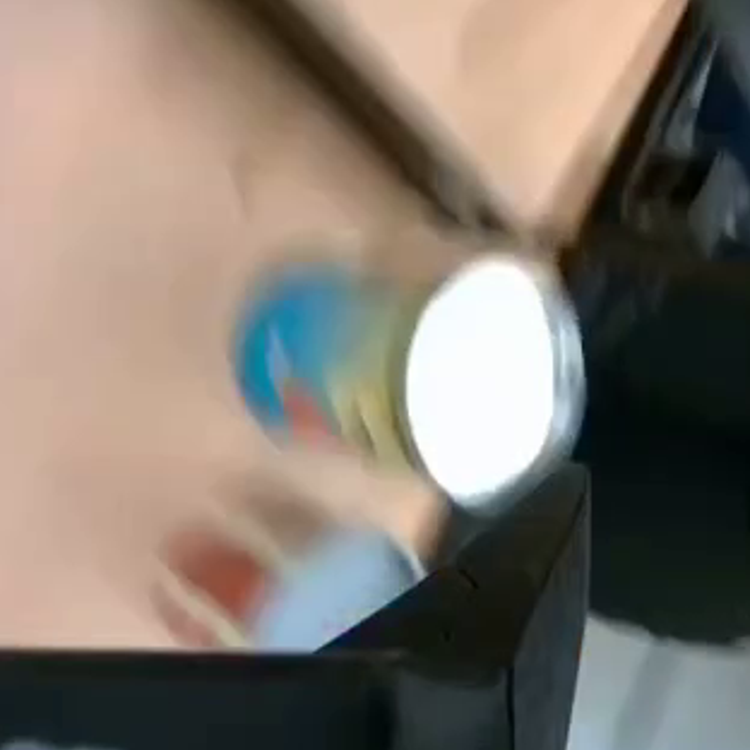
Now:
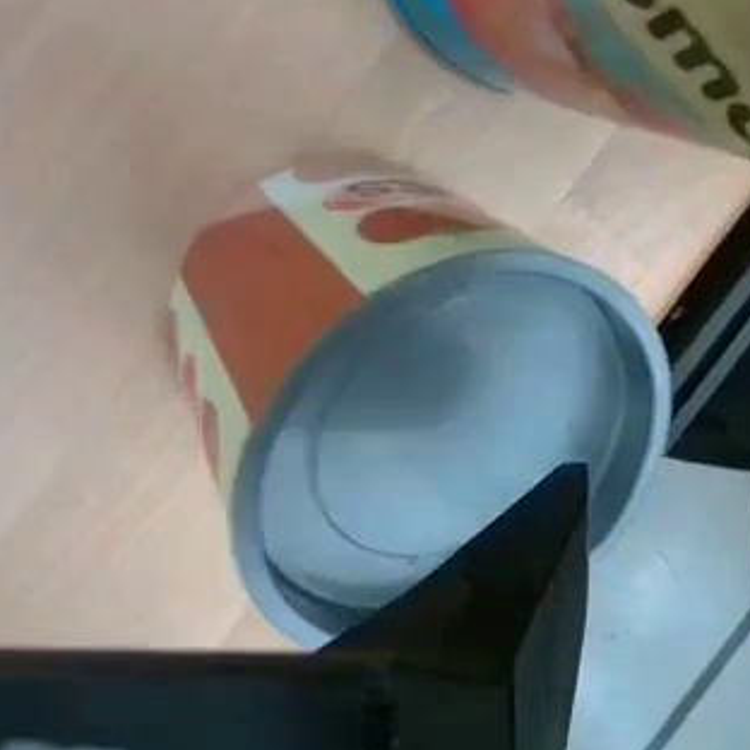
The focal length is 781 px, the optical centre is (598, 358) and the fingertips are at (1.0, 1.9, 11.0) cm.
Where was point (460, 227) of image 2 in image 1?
[313, 522]
